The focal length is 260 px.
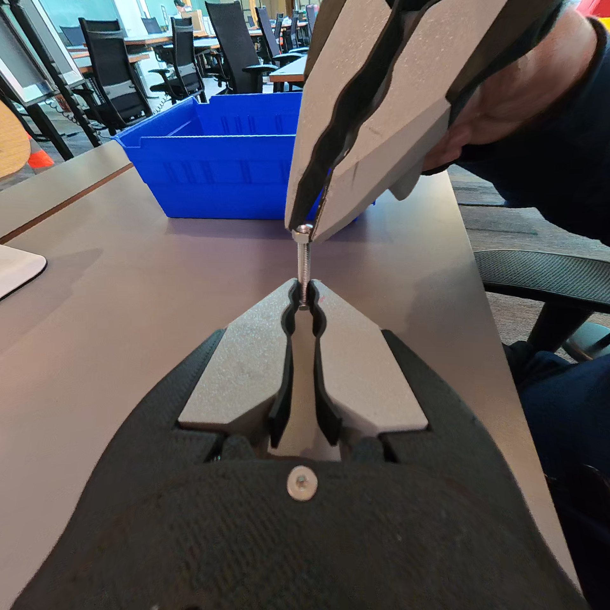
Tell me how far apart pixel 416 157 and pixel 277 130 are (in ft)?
1.36

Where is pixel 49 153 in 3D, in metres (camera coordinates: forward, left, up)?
(3.051, 3.044, 1.809)

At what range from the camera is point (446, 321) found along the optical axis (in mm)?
222

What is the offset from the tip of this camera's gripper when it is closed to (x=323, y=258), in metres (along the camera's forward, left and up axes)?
(0.136, -0.021, 0.038)

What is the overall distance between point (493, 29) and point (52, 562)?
171 millimetres

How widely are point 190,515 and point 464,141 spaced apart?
0.713 feet

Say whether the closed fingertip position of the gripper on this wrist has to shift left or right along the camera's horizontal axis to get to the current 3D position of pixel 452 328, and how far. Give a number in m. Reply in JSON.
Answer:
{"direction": "right", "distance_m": 0.126}

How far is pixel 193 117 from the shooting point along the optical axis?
0.42m

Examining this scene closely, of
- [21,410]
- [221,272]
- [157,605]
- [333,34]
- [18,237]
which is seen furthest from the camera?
[18,237]

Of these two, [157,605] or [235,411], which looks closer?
[157,605]

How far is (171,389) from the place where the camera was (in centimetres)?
7.2

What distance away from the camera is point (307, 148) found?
10.7 cm

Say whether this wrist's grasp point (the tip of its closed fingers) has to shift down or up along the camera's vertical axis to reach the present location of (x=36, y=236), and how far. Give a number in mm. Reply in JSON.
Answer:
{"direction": "up", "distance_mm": 79}

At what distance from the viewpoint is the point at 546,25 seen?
0.274 ft

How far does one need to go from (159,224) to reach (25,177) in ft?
11.12

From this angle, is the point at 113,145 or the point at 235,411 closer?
the point at 235,411

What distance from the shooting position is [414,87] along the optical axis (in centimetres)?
9.0

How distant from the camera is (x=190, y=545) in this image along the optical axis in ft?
0.14

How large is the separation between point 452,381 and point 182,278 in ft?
0.88

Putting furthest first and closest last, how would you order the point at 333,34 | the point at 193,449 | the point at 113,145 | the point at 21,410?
the point at 113,145
the point at 21,410
the point at 333,34
the point at 193,449

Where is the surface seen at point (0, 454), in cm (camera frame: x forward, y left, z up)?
(16.7, 19.9, -9.8)

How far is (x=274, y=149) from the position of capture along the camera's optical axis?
0.27m

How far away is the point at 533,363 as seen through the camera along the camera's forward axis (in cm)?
34.2

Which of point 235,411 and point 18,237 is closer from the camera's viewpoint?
point 235,411

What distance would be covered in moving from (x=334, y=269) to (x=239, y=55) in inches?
91.92

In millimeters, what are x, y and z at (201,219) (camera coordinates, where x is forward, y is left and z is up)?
(357, 144, 119)

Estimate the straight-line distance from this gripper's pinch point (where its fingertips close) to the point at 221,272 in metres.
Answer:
0.16
